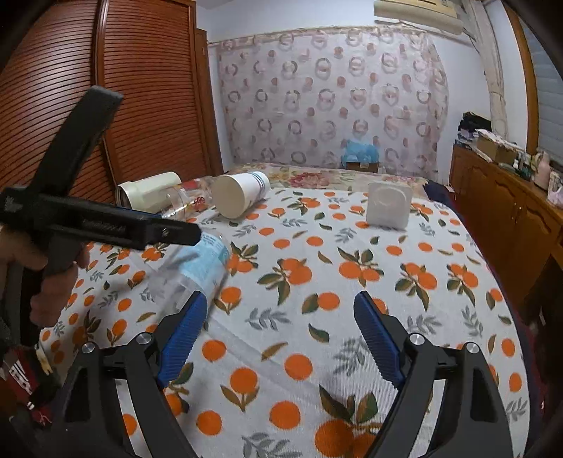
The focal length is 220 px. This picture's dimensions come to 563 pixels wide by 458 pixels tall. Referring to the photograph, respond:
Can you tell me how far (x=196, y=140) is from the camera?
4.053 feet

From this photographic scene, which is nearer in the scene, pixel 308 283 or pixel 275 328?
pixel 275 328

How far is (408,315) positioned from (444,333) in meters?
0.041

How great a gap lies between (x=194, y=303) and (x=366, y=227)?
25.2cm

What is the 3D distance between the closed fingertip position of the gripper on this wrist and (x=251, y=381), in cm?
7.2

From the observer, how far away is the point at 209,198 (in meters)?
0.382

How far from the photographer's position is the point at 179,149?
1111 millimetres

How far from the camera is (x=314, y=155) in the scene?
209.4cm

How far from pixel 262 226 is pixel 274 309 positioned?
0.151 metres

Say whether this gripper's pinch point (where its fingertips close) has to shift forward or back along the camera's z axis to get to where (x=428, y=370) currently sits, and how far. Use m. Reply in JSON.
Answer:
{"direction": "back", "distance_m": 0.077}

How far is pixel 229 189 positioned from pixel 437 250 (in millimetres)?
310

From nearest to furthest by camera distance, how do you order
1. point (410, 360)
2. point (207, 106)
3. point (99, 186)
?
point (410, 360) → point (99, 186) → point (207, 106)

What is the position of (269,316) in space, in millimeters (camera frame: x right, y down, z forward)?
(-10, 70, 182)

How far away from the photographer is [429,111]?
140.8 cm

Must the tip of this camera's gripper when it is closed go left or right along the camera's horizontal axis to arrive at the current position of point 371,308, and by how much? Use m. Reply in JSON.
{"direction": "right", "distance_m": 0.044}

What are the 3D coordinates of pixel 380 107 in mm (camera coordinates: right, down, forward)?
(928, -1211, 1609)

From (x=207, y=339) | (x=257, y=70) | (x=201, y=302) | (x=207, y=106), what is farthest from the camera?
(x=257, y=70)

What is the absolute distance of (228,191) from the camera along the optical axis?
32.2 cm

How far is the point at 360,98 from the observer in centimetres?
163.4

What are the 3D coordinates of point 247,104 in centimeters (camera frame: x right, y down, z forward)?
(-34.8, -139.1, 196.6)

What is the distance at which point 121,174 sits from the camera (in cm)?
76.4

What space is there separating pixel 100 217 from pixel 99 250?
322mm

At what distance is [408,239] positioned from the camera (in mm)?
254

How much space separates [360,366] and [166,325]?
0.134 meters

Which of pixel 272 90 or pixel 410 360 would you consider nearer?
pixel 410 360

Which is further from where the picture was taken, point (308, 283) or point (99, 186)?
point (99, 186)

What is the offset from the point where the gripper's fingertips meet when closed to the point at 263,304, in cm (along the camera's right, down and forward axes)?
(-1.8, 2.6, 6.6)
